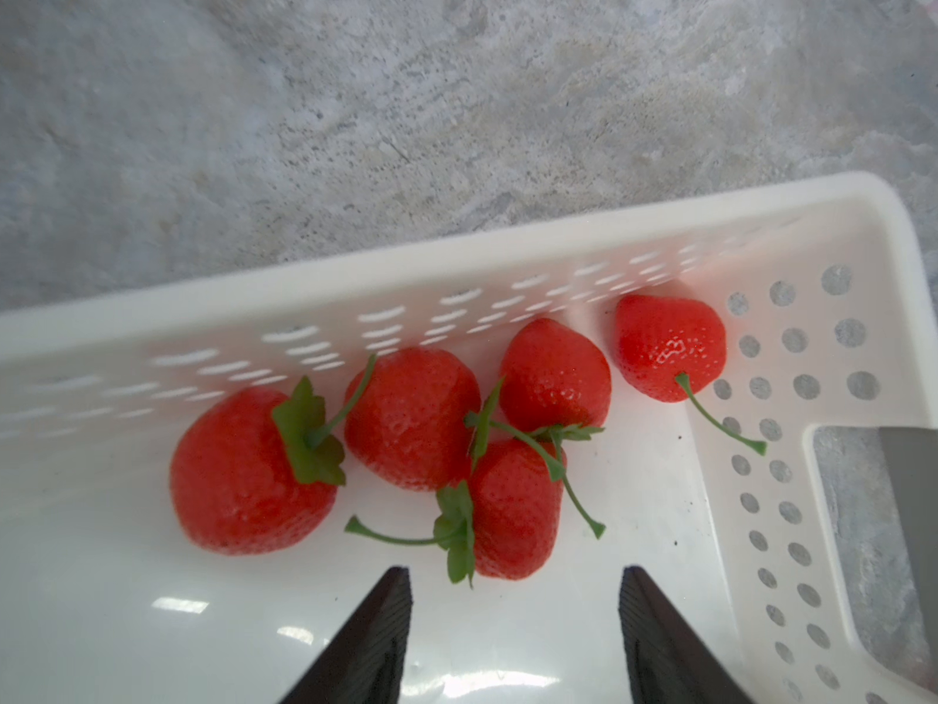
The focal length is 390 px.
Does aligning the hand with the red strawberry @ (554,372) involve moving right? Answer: Yes
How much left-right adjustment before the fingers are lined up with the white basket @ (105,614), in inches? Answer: Close to 4.5 inches to the left.
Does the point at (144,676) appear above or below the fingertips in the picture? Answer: The point at (144,676) appears below the fingertips in the picture.
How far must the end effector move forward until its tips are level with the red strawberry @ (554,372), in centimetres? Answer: It's 4.4 centimetres.
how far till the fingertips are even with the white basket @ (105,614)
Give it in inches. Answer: The white basket @ (105,614): 0.2 inches.
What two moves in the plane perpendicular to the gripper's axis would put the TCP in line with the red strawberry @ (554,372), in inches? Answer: You'd move 0.5 inches to the right and 1.2 inches up.
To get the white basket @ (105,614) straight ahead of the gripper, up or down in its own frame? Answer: In the gripper's frame, the vertical direction toward the white basket @ (105,614) is down.
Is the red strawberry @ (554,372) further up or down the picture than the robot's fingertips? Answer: The red strawberry @ (554,372) is further up in the picture.
